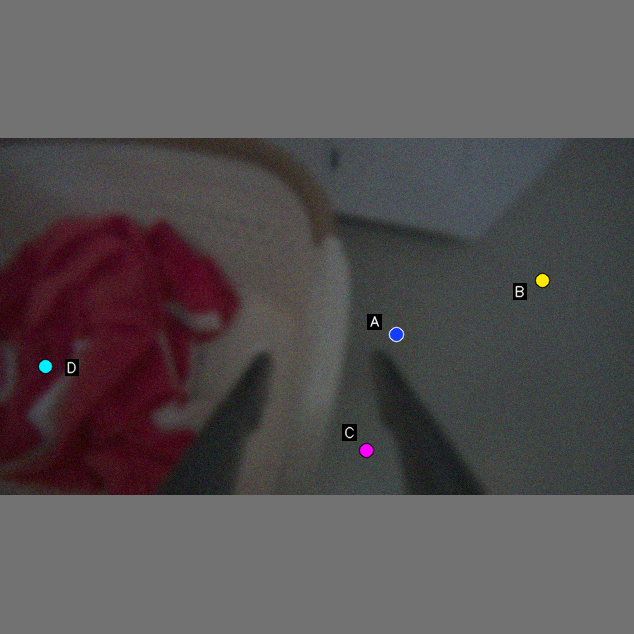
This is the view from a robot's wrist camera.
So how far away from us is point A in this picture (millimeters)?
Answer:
244
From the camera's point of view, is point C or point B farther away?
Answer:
point B
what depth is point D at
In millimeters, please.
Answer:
177
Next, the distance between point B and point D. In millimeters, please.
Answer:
468
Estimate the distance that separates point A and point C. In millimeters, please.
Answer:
113
